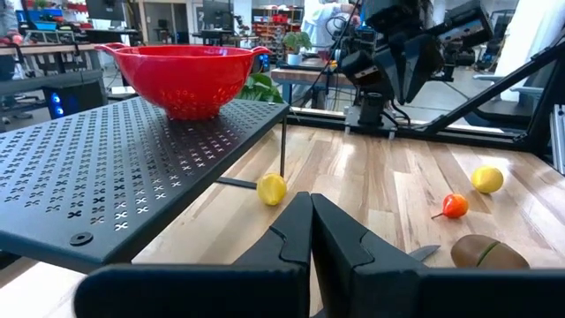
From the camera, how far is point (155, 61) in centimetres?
25.6

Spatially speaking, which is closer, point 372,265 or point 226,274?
point 226,274

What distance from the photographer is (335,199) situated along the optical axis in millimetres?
445

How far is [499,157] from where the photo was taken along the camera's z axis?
611mm

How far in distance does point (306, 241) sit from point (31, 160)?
0.25 m

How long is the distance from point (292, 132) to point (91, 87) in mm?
2547

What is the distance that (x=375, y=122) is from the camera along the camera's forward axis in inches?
28.11

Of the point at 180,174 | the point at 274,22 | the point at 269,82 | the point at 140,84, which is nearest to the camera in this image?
the point at 180,174

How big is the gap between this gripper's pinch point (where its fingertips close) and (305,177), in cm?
39.2

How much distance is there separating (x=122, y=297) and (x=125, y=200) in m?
0.16

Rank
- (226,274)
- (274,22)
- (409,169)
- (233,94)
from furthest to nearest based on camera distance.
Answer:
(274,22)
(409,169)
(233,94)
(226,274)

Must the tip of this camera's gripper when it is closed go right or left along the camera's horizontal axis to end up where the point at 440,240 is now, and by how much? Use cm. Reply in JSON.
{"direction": "right", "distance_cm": 19.0}

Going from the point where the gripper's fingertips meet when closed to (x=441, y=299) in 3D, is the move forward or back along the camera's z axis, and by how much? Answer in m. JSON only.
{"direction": "back", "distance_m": 0.075}

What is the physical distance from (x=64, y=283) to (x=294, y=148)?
17.28 inches

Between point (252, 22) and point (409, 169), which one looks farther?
point (252, 22)

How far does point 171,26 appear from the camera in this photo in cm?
422.9

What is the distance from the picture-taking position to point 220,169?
8.91 inches

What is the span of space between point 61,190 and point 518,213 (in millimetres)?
558

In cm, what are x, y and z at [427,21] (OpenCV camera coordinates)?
(18.1, -17.6, 35.8)

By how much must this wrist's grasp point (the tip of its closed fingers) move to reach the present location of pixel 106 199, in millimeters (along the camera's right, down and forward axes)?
(-119, 4, 64)

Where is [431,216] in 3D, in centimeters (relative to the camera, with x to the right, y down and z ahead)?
(21.2, 8.0, 41.1)

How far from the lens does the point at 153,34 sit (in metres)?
4.14

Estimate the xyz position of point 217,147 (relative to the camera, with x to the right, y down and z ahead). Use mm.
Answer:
(-59, -12, 253)

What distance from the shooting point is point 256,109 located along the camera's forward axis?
37.6cm

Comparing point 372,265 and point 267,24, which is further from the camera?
point 267,24

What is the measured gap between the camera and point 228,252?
12.60 inches

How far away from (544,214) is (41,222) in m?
0.59
